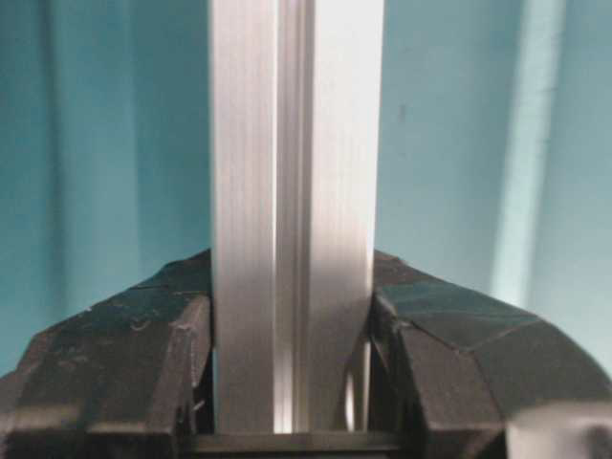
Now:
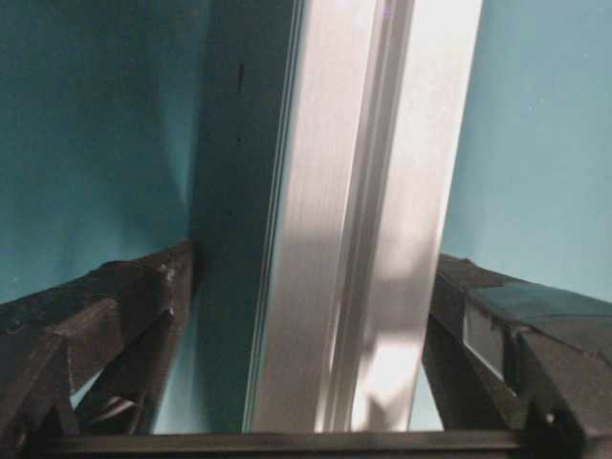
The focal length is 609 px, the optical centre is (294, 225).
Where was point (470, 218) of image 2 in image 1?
[576, 198]
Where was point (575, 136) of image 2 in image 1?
out of view
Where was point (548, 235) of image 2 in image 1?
out of view
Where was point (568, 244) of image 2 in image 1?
out of view
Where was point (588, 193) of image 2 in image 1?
out of view
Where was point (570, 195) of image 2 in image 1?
out of view
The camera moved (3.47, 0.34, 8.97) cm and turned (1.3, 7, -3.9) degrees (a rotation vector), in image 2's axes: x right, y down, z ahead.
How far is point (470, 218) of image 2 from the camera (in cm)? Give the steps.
In image 1: (576, 198)
Lens distortion: small
Corrected for the turn = (576, 198) rotated by (-1.3, -7, 3.9) degrees = (491, 229)
Shift in x = 491 - 470 = 21 px
Pixels from centre = 491 - 294 = 197 px
Depth = (focal length * move right - pixels from centre * move ahead) / shift = (609 * 3.47 - 197 * 8.97) / 21 = (2113.23 - 1767.09) / 21 = 346.14 / 21 = 16.5 cm
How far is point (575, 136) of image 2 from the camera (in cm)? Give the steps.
In image 1: out of view, so can't triangulate
Estimated depth ≈ 16.0 cm
